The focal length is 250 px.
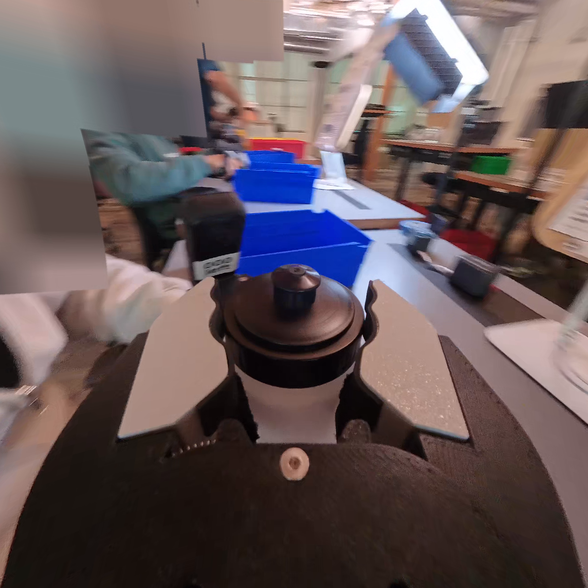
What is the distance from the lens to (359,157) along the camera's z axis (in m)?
4.12

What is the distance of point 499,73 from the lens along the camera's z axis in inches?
166.40

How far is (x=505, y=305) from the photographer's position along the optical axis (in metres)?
0.47

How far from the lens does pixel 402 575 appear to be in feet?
0.12

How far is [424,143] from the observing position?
231.2 centimetres

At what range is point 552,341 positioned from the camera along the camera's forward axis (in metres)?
0.39

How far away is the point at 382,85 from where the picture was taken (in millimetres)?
4649

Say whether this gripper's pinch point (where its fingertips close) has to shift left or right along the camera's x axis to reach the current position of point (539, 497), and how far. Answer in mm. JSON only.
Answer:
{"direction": "right", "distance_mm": 51}

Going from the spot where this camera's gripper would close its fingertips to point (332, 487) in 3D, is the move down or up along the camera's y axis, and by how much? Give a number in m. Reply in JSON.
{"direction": "down", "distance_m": 0.045}

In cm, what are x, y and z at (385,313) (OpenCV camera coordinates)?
(3.7, 0.8, 9.9)

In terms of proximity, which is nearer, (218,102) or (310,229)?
(310,229)

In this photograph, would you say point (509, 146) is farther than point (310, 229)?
Yes

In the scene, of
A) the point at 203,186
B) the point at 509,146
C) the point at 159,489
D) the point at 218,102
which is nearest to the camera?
the point at 159,489

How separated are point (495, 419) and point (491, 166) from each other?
2.48 m

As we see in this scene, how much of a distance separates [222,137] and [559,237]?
1251 mm

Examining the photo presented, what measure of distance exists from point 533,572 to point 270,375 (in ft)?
0.26

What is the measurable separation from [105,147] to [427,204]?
3937 millimetres

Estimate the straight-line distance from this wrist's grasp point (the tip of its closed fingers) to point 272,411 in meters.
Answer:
0.20

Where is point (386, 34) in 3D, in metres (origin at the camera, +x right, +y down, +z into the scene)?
(0.285, -0.796, 0.757)

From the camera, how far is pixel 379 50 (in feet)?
2.65

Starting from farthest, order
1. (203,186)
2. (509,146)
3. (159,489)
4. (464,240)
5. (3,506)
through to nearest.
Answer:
(509,146) > (464,240) > (203,186) > (3,506) > (159,489)

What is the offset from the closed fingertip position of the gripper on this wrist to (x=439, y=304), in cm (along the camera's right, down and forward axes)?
(27.7, 2.9, 32.2)

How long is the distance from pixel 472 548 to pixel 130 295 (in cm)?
36.2

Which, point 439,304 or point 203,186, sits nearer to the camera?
point 439,304

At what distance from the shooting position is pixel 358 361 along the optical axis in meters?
0.08

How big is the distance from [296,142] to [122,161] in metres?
1.37

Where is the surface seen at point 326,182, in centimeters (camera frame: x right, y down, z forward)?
(15.7, -53.3, 117.9)
